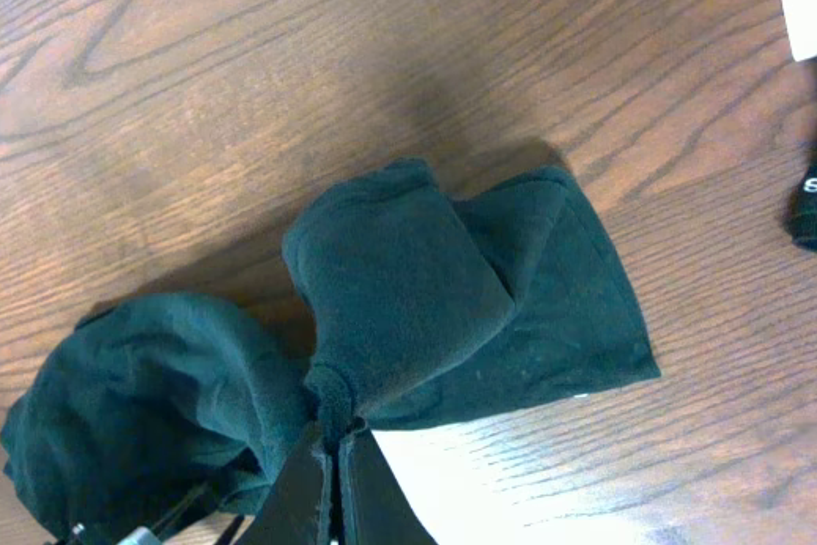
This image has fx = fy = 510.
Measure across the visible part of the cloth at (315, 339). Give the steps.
Actual size ≈ 44.7 cm
Opposite edges: (3, 445), (609, 241)
Size in the image = sqrt((609 - 3)^2 + (445 - 241)^2) = 639 px
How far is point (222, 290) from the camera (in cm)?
36.9
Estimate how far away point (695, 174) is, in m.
0.284
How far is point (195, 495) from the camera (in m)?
0.338
